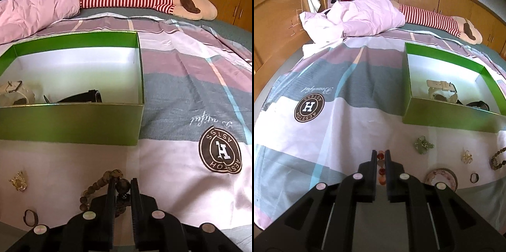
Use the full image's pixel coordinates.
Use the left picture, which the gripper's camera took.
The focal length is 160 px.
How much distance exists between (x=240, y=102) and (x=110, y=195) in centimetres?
32.4

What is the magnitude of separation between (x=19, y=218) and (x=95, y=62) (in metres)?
0.30

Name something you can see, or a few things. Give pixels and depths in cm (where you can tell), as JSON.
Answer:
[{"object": "black watch", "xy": [84, 97], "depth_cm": 22.7}, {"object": "brown bead bracelet", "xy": [97, 185]}, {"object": "open green box", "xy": [52, 126], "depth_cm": 17.4}]

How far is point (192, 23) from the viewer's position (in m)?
0.65

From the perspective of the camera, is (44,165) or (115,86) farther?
(115,86)

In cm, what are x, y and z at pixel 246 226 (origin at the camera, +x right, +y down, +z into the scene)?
(15.3, 11.9, 13.2)

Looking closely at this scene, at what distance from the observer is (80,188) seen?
167 millimetres

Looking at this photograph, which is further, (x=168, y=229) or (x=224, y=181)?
(x=224, y=181)

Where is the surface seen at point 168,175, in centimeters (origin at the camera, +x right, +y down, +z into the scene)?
(5.0, 5.7, 18.1)

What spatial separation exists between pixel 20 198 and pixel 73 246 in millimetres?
154

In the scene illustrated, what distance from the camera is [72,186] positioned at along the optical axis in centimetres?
16.8

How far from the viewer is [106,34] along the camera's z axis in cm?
27.1

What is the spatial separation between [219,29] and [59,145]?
3.102 ft

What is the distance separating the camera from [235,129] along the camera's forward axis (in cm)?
23.0

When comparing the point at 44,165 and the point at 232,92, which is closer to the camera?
the point at 44,165

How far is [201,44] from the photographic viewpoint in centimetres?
39.3

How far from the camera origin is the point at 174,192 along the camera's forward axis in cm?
16.9

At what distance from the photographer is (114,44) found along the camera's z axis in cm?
29.0
